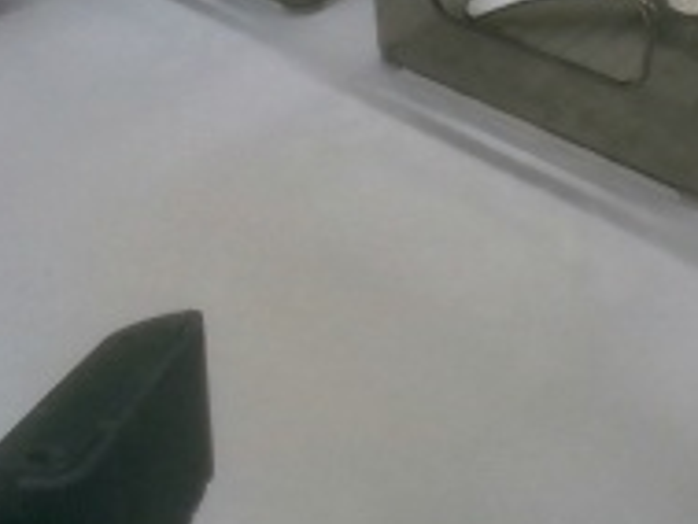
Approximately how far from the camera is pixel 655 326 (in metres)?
0.221

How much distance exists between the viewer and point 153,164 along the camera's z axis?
11.61 inches

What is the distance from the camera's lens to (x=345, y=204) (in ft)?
0.887

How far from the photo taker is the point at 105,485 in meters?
0.070

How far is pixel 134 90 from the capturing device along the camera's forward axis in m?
0.330

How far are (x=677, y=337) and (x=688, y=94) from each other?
73mm

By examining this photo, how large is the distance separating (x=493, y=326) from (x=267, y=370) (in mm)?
65

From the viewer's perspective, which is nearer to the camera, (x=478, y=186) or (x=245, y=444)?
(x=245, y=444)

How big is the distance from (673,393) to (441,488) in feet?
0.223

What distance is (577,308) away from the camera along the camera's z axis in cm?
22.9

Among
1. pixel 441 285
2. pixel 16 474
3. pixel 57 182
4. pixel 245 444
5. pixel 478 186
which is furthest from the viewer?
pixel 57 182

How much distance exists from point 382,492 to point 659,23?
151 millimetres

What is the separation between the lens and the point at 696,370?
8.25 inches

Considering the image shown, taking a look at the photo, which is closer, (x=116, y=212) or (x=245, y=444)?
(x=245, y=444)

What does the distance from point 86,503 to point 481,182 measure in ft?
0.722

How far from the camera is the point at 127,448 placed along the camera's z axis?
7.5 cm

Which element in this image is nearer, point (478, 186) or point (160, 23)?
point (478, 186)

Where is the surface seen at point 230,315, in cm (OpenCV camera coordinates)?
(-3.5, 1.6, 24.0)

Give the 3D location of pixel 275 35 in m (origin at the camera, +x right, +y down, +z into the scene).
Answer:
(-0.031, -0.096, 0.350)

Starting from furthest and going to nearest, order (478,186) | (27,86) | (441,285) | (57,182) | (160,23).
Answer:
(160,23), (27,86), (57,182), (478,186), (441,285)

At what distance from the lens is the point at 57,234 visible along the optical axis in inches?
10.75

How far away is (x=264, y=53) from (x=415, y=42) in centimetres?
6.9

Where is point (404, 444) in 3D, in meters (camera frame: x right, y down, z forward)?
(0.014, 0.047, 0.203)
